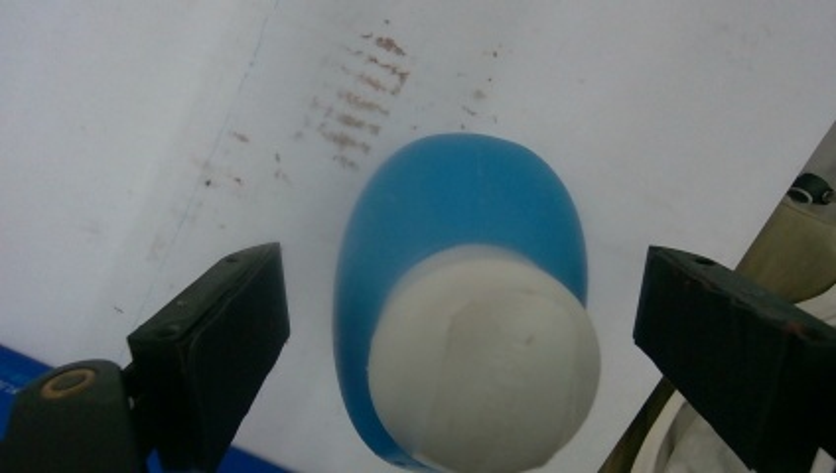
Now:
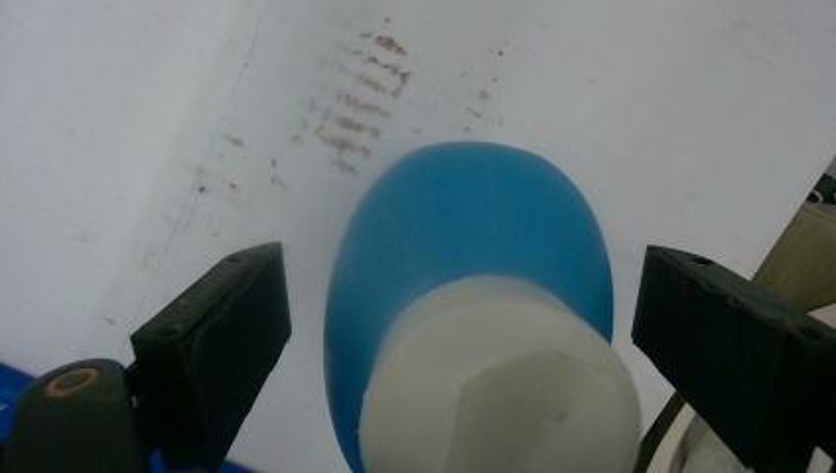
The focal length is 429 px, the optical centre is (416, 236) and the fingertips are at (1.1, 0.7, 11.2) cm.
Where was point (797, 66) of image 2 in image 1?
[776, 68]
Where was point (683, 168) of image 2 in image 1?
[669, 166]
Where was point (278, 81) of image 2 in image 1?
[283, 80]
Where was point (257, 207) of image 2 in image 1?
[261, 201]
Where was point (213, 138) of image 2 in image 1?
[219, 134]
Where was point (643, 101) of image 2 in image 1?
[631, 101]
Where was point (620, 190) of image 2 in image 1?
[608, 186]
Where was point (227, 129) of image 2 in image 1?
[233, 125]
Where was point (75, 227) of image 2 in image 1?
[86, 219]
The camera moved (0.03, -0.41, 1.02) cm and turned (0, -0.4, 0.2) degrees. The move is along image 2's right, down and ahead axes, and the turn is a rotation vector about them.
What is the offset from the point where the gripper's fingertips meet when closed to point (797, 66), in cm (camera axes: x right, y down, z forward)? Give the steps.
Same point in image 1: (776, 68)
Lens distortion: small
With the camera's turn undone = (776, 68) rotated by (0, 0.4, -0.2) degrees = (781, 66)
Shift in x = 781 - 797 = -16 px
Pixels from centre = 781 - 416 = 365 px
Depth = (focal length · move right - pixels from centre · move ahead) / shift = (429 · 0.03 - 365 · 1.02) / (-16) = (12.87 - 372.3) / (-16) = -359.43 / (-16) = 22.5 cm
Right of the camera ≈ 20.2 cm
Down from the camera ≈ -9.0 cm
From the fingertips = (right, down, depth) - fingertips = (20.2, -9.0, 22.5) - (1.1, 0.7, 11.2) = (19.1, -9.7, 11.3) cm
Is that point where the fingertips would close? no
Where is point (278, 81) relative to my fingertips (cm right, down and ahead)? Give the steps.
Same point in image 1: (283, 80)
Lens distortion: small
With the camera's turn undone = (283, 80) rotated by (0, 0.4, -0.2) degrees = (286, 81)
Shift in x = 286 - 278 = 8 px, too small to triangulate
Estimated depth ≈ 22.1 cm
Right of the camera = (x - centre x) · depth / focal length = (278 - 416) · 22.1 / 429 = -7.1 cm
Down from the camera = (y - centre y) · depth / focal length = (81 - 236) · 22.1 / 429 = -8.0 cm
From the fingertips = (right, down, depth) - fingertips = (-7.1, -8.0, 22.1) - (1.1, 0.7, 11.2) = (-8.2, -8.7, 10.9) cm
Is that point where the fingertips would close? no
